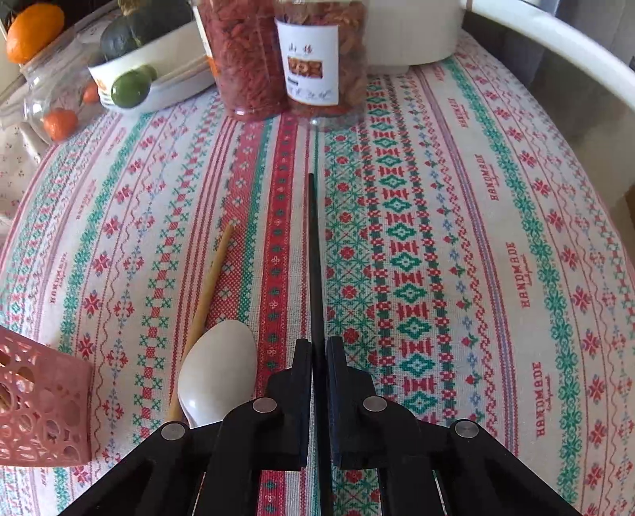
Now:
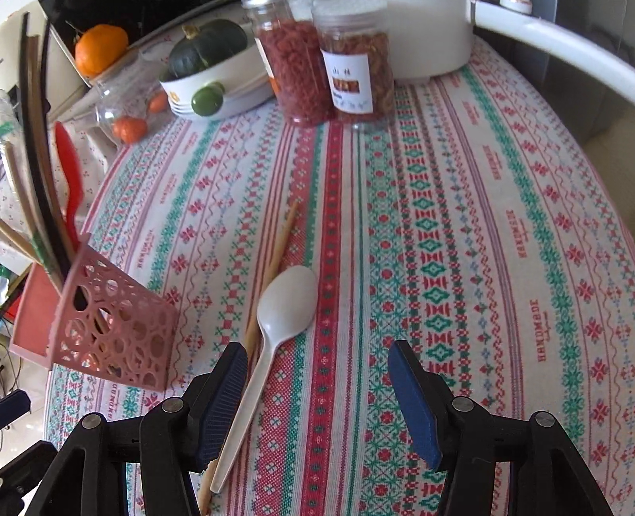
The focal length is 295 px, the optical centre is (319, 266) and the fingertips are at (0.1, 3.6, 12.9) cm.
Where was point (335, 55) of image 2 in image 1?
[295, 27]
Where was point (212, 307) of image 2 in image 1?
[128, 366]
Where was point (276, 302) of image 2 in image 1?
[200, 380]
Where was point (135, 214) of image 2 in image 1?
[51, 231]
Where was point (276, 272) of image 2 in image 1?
[202, 327]
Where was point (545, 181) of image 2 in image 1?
[548, 203]
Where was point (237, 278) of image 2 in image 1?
[155, 331]
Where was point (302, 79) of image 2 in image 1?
[248, 60]
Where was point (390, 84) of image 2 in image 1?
[361, 72]
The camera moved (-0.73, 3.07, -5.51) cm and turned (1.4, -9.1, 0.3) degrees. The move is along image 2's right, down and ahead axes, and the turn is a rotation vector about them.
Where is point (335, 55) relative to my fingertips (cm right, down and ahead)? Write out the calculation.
In image 1: (295, 27)
Lens distortion: too large to triangulate
Estimated depth ≈ 18.1 cm
Right of the camera ≈ 1.3 cm
Down from the camera ≈ -16.0 cm
Offset = (right, down, depth) − fingertips = (1.3, -16.0, 18.1) − (0.1, 3.6, 12.9) = (1.2, -19.6, 5.2) cm
Between the fingers? no
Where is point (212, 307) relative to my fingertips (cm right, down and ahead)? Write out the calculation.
In image 1: (128, 366)
Lens distortion: too large to triangulate
Estimated depth ≈ 19.9 cm
Right of the camera ≈ -7.6 cm
Down from the camera ≈ 2.9 cm
Offset = (right, down, depth) − fingertips = (-7.6, 2.9, 19.9) − (0.1, 3.6, 12.9) = (-7.7, -0.7, 7.0) cm
Between the fingers? no
